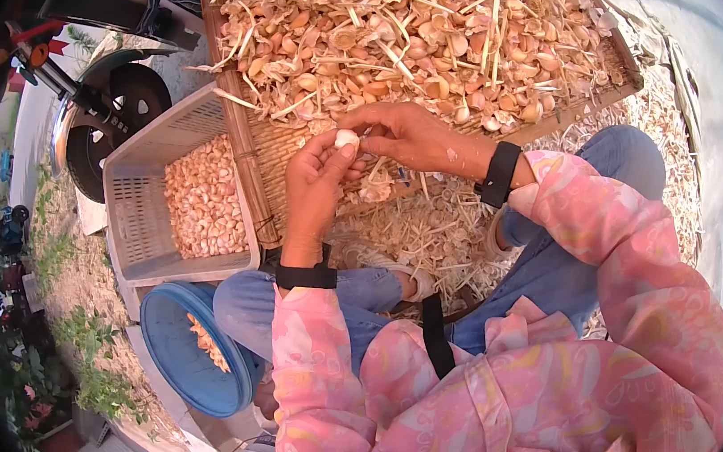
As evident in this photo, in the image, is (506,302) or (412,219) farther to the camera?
(412,219)

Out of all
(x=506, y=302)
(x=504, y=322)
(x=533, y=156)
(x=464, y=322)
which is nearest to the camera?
(x=533, y=156)

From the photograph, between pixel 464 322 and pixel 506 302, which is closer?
pixel 506 302

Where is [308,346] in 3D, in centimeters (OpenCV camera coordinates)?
(-5.7, 12.9, 26.8)

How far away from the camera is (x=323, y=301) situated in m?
0.276

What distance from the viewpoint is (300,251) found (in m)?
0.268

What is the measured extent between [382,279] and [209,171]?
0.535 m

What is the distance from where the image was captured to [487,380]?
202 millimetres

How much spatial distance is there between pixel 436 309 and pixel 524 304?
139 mm

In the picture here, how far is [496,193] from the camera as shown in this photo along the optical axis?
0.744 ft

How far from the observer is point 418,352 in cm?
33.3

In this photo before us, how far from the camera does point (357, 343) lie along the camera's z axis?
375 mm

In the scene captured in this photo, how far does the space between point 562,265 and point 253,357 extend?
524mm

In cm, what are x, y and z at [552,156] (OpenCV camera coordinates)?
(18.3, -6.7, 21.1)

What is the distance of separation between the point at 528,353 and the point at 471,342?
0.109 metres

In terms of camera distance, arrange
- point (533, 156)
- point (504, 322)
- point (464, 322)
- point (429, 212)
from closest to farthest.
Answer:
1. point (533, 156)
2. point (504, 322)
3. point (464, 322)
4. point (429, 212)

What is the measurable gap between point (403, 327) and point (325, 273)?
16.9 centimetres

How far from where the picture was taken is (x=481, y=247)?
1.946 ft

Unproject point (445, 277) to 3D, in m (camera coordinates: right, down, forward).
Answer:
(0.199, 0.124, 0.622)

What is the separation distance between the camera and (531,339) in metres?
0.273

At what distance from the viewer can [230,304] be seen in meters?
0.375

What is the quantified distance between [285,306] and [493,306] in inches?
10.33
